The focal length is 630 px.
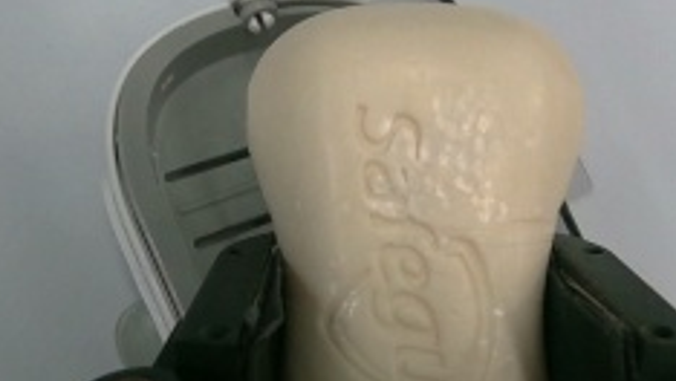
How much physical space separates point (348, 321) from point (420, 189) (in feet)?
0.063

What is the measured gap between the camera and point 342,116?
0.080 meters

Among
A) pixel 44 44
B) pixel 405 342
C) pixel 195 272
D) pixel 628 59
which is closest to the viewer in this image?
pixel 405 342

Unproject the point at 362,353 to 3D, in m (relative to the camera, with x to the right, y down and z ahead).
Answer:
(0.003, 0.021, 0.078)

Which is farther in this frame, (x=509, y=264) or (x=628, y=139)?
(x=628, y=139)

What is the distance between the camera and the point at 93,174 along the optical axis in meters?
0.180

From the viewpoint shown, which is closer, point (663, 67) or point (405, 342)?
point (405, 342)

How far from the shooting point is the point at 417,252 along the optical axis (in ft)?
0.258

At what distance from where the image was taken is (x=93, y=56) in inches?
7.38

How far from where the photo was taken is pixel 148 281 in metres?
0.121

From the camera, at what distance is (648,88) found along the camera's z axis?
0.675ft

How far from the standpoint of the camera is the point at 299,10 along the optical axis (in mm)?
145

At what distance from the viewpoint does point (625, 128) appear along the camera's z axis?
202 millimetres

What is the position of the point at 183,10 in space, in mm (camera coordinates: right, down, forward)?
(-46, -53, 193)

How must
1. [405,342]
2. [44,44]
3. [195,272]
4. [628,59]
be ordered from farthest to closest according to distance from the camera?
[628,59], [44,44], [195,272], [405,342]

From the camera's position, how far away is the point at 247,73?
150 mm

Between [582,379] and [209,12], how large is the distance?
10.9 cm

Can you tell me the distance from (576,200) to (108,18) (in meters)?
0.151

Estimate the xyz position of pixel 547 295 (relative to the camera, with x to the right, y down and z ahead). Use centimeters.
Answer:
(2.9, 1.5, 8.6)

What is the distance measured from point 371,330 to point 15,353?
0.130 meters

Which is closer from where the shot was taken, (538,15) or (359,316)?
(359,316)

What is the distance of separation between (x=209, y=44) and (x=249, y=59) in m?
0.011
